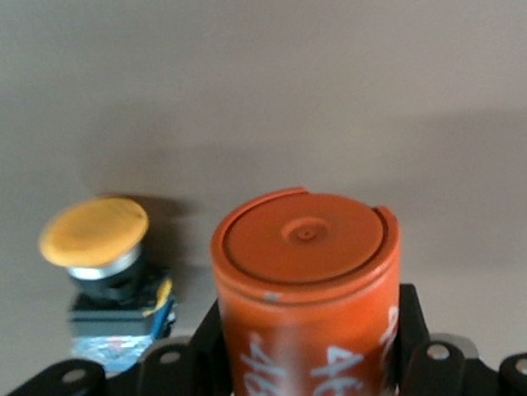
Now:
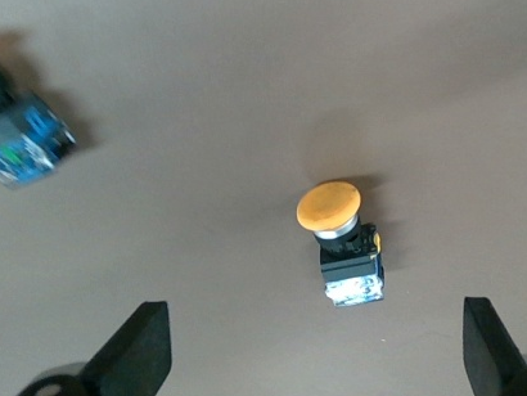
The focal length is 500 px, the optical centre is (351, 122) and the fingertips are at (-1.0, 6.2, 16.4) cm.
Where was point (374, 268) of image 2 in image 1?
[150, 327]
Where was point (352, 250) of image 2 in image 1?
[116, 300]
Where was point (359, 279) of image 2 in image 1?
[126, 339]
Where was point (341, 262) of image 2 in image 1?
[101, 313]
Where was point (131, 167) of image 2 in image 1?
out of view
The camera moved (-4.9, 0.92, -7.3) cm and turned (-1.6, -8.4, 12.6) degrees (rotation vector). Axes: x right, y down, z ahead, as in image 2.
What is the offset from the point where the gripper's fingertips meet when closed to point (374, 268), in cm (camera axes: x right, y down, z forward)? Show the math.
Same point in image 1: (150, 327)
Lens distortion: small
Without the rotation = (150, 327) rotated by (1.6, 8.4, -12.6) degrees = (277, 332)
Parallax in x = 277 − 374 = -97 px
Pixels from centre = 277 − 351 = -74 px
Depth = (focal length × move right − pixels from centre × move ahead) ÷ parallax = (500 × (-4.9) − (-74) × (-7.3)) ÷ (-97) = (-2450 − 540.2) ÷ (-97) = -2990.2 ÷ (-97) = 30.8 cm
Right of the camera = (x − centre x) × depth ÷ focal length = (374 − 351) × 30.8 ÷ 500 = 1.4 cm
Down from the camera = (y − centre y) × depth ÷ focal length = (268 − 122) × 30.8 ÷ 500 = 9.0 cm
From the fingertips = (right, down, depth) − fingertips = (1.4, 9.0, 30.8) − (-1.0, 6.2, 16.4) = (2.4, 2.8, 14.4) cm
Between the fingers? no
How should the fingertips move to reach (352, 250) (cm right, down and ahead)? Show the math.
Same point in image 1: (116, 300)
Lens distortion: small
Without the rotation = (116, 300) rotated by (1.6, 8.4, -12.6) degrees = (241, 313)
Parallax in x = 241 − 352 = -111 px
Pixels from centre = 241 − 351 = -110 px
Depth = (focal length × move right − pixels from centre × move ahead) ÷ parallax = (500 × (-4.9) − (-110) × (-7.3)) ÷ (-111) = (-2450 − 803) ÷ (-111) = -3253 ÷ (-111) = 29.3 cm
Right of the camera = (x − centre x) × depth ÷ focal length = (352 − 351) × 29.3 ÷ 500 = 0.1 cm
Down from the camera = (y − centre y) × depth ÷ focal length = (250 − 122) × 29.3 ÷ 500 = 7.5 cm
From the fingertips = (right, down, depth) − fingertips = (0.1, 7.5, 29.3) − (-1.0, 6.2, 16.4) = (1.1, 1.3, 12.9) cm
Between the fingers? no
